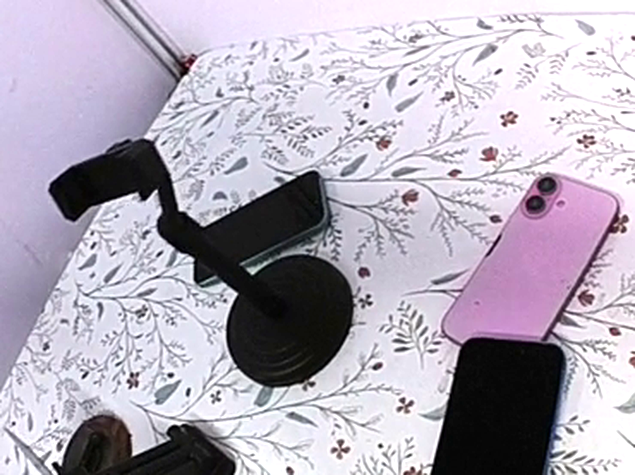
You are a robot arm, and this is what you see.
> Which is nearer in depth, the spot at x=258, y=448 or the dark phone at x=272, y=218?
The spot at x=258, y=448
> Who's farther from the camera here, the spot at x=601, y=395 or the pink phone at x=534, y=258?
The pink phone at x=534, y=258
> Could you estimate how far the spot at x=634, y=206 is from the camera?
368 mm
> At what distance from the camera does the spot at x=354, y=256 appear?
473 mm
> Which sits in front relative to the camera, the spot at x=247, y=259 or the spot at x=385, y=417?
The spot at x=385, y=417
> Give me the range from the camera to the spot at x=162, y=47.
836 mm
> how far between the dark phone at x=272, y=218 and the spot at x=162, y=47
451 mm
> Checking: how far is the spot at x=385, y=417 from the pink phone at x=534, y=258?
149 mm
